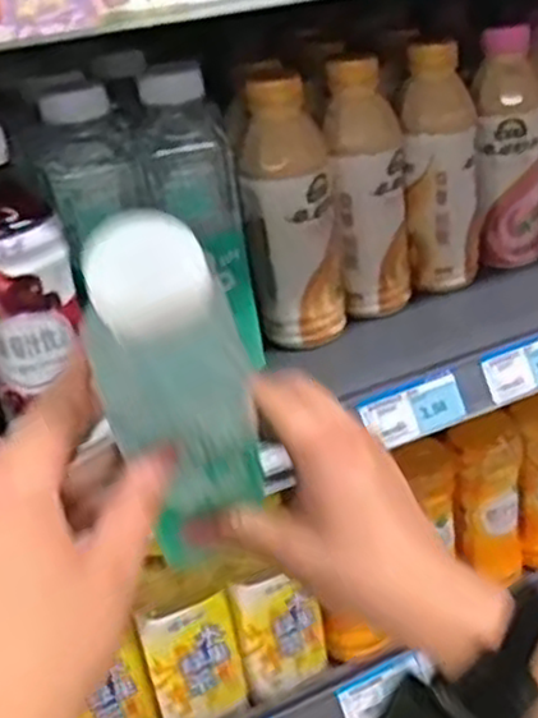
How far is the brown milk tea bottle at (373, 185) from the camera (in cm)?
67.4
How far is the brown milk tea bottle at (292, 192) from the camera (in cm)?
64.8
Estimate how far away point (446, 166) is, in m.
0.694
